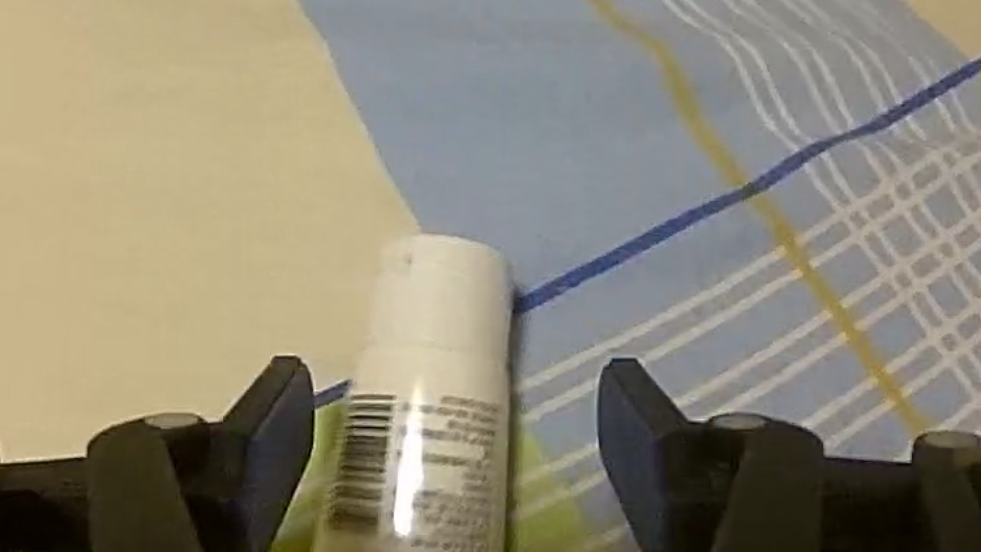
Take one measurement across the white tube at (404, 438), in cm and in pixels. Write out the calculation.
True size ≈ 2.7 cm
Endpoints: (343, 436), (510, 444)
Apparent size = sqrt((510 - 343)^2 + (444 - 436)^2) = 167 px
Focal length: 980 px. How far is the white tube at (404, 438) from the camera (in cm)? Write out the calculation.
Distance = focal length * true size / apparent size = 980 * 2.7 / 167 = 15.8 cm
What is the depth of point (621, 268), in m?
0.20
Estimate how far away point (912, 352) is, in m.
0.19
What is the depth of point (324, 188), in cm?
21.8
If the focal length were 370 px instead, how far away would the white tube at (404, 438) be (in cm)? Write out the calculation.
Distance = focal length * true size / apparent size = 370 * 2.7 / 167 = 6.0 cm
